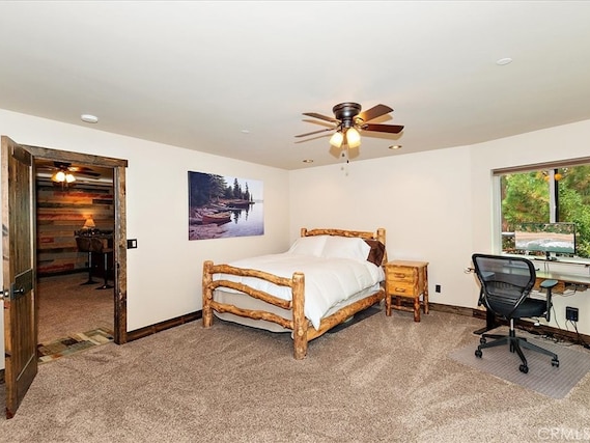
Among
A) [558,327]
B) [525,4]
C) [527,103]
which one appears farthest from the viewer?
[558,327]

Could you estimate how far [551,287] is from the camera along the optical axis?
2845mm

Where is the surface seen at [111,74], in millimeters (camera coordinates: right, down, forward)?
(-1274, -1024, 2169)

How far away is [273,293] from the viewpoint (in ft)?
11.4

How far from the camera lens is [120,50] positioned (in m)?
1.87

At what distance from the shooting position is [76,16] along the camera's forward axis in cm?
157

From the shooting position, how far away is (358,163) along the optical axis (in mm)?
5283

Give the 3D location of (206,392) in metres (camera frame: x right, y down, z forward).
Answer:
(-0.72, 1.41, 2.55)

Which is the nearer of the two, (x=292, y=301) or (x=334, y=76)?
(x=334, y=76)

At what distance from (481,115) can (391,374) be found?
2.66 metres

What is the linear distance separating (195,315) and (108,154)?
7.94 ft

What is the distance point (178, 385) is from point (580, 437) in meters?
2.93

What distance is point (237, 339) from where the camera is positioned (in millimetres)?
3637

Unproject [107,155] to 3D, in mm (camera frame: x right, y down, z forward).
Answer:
(-2146, -760, 3576)

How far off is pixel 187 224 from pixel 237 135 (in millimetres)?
1553

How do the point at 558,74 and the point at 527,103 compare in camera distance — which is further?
the point at 527,103

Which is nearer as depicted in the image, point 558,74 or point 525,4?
point 525,4

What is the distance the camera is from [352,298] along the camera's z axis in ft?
13.3

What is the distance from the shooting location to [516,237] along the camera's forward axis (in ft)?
11.9

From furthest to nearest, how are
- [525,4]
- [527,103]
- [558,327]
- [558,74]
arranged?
1. [558,327]
2. [527,103]
3. [558,74]
4. [525,4]

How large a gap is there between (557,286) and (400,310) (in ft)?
6.61

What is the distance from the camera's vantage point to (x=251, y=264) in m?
4.20

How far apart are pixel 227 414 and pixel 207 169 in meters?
3.38
